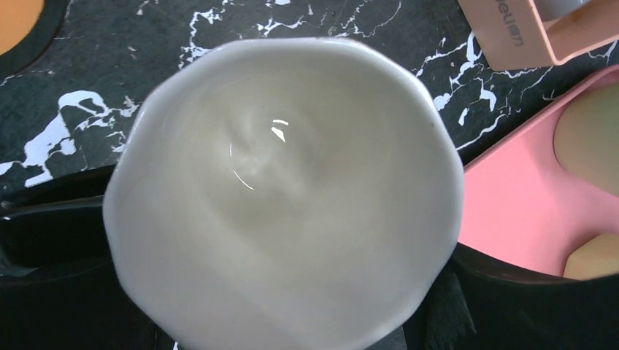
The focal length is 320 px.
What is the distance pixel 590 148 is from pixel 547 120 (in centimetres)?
3.3

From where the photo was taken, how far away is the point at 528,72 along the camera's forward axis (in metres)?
0.202

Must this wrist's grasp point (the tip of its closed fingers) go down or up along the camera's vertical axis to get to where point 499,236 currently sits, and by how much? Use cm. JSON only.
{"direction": "down", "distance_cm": 2.4}

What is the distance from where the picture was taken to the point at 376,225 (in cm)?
9.4

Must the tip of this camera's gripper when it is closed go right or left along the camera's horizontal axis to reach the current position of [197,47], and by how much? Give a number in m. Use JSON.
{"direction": "left", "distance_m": 0.050}

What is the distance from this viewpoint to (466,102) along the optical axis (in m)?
0.198

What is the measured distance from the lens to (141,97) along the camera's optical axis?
6.33 inches

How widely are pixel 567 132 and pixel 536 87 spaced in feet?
0.113

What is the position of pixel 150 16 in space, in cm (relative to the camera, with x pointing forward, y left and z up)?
(15.3, 7.8, 7.9)

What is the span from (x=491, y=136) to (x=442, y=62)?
6.2 centimetres

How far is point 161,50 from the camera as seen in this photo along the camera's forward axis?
6.19 inches

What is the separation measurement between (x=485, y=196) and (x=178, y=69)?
0.205 m

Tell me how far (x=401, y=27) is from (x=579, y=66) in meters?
0.131

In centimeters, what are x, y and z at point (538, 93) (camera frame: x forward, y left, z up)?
(20.7, -15.1, 5.6)

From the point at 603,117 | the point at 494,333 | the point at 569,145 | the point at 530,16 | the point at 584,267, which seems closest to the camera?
the point at 494,333

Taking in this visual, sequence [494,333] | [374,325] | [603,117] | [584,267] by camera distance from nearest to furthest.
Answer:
[494,333] < [374,325] < [603,117] < [584,267]

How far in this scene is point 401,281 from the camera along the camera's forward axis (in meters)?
0.089

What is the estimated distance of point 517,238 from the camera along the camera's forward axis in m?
0.229

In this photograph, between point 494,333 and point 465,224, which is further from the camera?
point 465,224

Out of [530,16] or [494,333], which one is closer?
[494,333]

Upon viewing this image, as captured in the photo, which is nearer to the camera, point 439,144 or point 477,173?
point 439,144

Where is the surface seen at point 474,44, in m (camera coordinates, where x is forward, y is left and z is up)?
(0.190, -0.099, 0.081)

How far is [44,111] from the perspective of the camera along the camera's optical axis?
0.153 meters

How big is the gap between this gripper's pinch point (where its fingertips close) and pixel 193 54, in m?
0.097

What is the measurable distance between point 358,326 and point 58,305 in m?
0.069

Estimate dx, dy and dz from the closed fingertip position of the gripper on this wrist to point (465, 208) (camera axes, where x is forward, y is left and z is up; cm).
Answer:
(6.4, -11.3, -0.3)

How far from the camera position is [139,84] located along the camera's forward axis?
0.522ft
